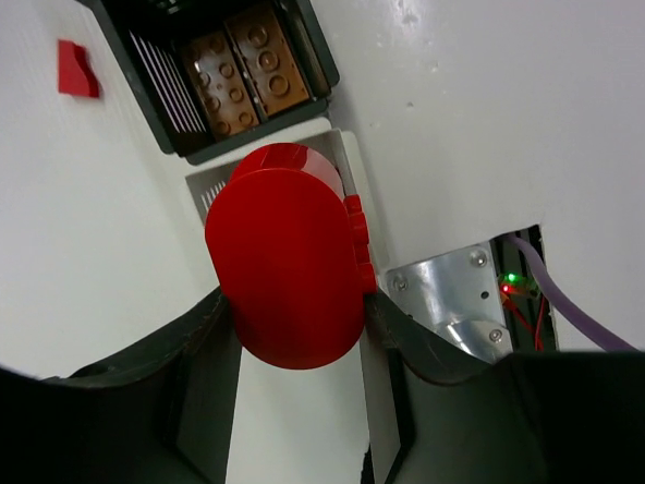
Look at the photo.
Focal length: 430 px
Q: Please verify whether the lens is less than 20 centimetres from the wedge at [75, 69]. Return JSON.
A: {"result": false}
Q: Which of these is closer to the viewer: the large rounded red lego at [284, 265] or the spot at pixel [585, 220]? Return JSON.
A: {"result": "large rounded red lego at [284, 265]"}
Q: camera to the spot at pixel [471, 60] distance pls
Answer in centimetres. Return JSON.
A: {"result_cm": 28.0}
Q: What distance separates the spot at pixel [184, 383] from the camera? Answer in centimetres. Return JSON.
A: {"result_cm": 8.2}
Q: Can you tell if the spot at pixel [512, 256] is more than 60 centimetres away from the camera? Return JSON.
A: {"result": false}
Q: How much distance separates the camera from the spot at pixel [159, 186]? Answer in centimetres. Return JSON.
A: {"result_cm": 29.5}
